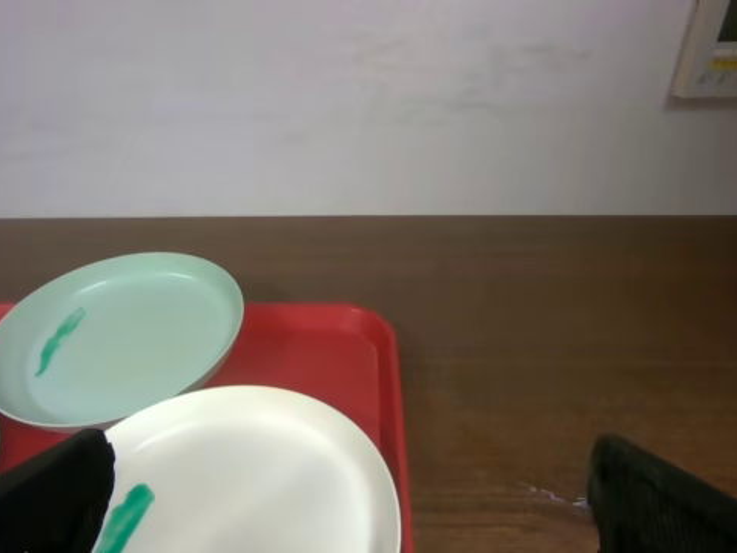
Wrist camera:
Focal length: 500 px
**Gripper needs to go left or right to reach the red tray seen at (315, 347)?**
The red tray seen at (315, 347)? left.

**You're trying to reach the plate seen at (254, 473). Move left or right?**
Left, that's it.

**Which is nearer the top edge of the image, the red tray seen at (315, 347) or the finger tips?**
The red tray seen at (315, 347) is closer to the top edge than the finger tips.

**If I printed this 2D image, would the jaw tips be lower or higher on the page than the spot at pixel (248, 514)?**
In the 2D image, the jaw tips appear higher than the spot at pixel (248, 514).

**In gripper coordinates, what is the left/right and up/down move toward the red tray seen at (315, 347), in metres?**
It's 0.026 m to the left and 0.143 m down.

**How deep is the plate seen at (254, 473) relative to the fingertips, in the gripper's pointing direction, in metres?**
Roughly 0.140 m ahead of the tips.

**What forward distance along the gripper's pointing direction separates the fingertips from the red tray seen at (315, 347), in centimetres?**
25.9 cm in the pointing direction.

